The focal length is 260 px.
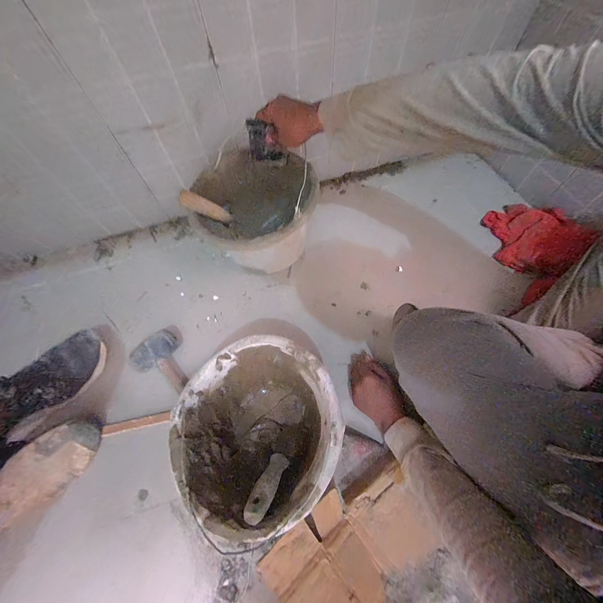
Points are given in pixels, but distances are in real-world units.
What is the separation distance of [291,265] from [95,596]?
0.848m

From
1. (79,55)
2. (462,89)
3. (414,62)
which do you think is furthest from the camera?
(414,62)

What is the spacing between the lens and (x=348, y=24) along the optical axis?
0.531 m

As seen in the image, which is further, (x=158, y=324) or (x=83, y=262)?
(x=83, y=262)

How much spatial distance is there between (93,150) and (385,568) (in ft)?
3.221

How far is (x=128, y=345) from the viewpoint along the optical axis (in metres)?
0.614

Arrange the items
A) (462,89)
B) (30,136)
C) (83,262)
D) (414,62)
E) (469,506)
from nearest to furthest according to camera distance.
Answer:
1. (462,89)
2. (469,506)
3. (30,136)
4. (414,62)
5. (83,262)

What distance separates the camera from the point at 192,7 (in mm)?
456

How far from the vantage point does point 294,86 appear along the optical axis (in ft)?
1.950

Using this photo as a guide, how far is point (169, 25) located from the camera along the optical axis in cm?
46.1

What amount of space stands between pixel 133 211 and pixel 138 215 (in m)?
0.017

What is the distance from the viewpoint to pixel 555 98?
0.235 meters

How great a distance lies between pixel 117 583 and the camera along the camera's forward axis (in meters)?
0.575

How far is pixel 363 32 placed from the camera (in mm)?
545

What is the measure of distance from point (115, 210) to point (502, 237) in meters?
1.043

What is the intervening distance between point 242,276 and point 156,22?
0.490m

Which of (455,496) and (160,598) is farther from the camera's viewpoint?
(160,598)

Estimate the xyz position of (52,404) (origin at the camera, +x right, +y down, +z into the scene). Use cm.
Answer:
(-50.5, 20.8, 53.0)

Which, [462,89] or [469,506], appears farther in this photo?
[469,506]

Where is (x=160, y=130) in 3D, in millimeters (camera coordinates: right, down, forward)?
(-315, -385, 587)

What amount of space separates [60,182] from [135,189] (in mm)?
153

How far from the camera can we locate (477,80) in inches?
10.77

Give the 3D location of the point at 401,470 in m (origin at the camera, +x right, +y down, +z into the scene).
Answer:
(0.157, 0.266, 0.412)
